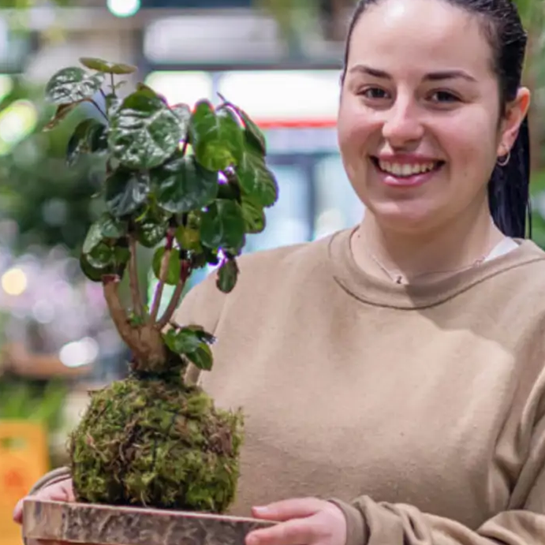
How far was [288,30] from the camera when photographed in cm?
684

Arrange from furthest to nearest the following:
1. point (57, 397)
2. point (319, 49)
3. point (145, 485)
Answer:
1. point (319, 49)
2. point (57, 397)
3. point (145, 485)

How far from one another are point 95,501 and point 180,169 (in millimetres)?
390

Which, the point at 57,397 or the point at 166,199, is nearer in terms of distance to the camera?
the point at 166,199

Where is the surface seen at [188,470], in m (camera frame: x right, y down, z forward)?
(-0.09, 0.22, 1.45)

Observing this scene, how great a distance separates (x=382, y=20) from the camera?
61.6 inches

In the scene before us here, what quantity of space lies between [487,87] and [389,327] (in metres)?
0.32

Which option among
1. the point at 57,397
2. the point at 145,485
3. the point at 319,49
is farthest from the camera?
the point at 319,49

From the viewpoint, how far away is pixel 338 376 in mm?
1593

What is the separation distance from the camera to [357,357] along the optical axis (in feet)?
5.25

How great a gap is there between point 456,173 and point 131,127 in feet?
1.30

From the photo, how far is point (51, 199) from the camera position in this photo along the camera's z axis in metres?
7.02

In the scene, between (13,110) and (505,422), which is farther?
(13,110)

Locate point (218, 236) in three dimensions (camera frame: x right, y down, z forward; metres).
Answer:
(-0.06, -0.04, 1.50)

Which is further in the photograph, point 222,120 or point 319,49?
point 319,49

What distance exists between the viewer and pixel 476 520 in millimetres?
1506

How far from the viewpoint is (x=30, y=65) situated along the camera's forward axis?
11.1m

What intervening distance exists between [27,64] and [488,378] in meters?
9.50

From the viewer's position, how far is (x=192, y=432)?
148cm

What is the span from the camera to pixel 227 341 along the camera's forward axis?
170 centimetres

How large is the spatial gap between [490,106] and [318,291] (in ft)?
1.09

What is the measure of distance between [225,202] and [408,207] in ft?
0.77

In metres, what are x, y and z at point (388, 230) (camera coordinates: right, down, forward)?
(0.15, -0.05, 1.68)
